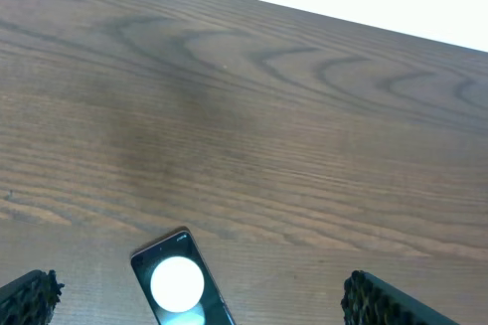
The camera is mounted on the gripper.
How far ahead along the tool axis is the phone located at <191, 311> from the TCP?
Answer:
~6.6 inches
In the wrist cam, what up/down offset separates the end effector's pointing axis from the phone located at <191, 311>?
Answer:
7.9 inches down
